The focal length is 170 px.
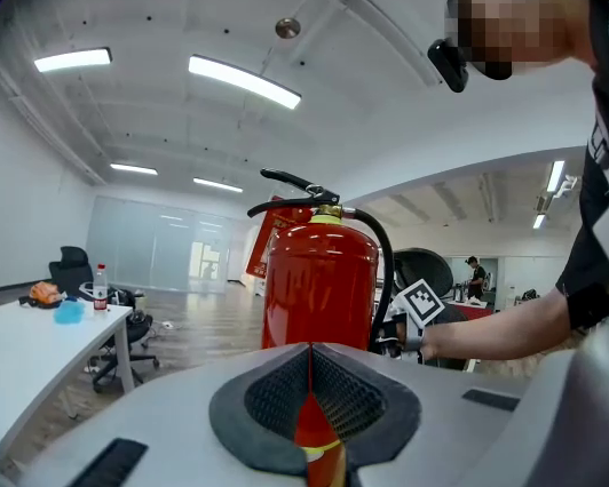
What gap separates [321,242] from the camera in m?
0.155

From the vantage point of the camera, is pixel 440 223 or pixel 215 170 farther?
pixel 215 170

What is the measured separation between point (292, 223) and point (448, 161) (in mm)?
2054

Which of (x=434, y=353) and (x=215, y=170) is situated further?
(x=215, y=170)

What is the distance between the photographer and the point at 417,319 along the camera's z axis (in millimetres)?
226

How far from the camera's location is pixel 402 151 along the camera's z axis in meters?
1.887

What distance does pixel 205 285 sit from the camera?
452.8 cm

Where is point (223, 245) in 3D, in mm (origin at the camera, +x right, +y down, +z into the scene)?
(-2459, 26, 5033)

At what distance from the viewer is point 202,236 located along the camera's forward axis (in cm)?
464.4

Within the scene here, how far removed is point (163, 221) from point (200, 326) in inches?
133.41

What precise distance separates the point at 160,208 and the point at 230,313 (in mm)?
3532

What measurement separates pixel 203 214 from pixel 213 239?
808mm

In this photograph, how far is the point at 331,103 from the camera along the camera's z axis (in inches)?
95.33

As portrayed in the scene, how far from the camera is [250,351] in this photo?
1871 millimetres

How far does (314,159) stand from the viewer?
143.72 inches

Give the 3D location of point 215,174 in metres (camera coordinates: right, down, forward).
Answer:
(-2.601, -2.075, 4.690)

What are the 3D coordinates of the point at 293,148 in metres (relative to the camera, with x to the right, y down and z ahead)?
(-0.248, -2.147, 3.663)

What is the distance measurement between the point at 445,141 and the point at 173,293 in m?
6.080

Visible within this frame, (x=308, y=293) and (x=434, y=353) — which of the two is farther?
(x=434, y=353)

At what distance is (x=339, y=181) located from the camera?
286.7 cm

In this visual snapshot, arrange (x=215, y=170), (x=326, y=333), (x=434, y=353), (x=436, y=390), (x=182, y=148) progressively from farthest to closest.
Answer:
(x=215, y=170) > (x=182, y=148) > (x=434, y=353) > (x=326, y=333) > (x=436, y=390)

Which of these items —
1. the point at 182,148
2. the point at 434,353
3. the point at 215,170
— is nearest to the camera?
the point at 434,353

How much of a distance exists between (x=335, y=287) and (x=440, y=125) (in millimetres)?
2420
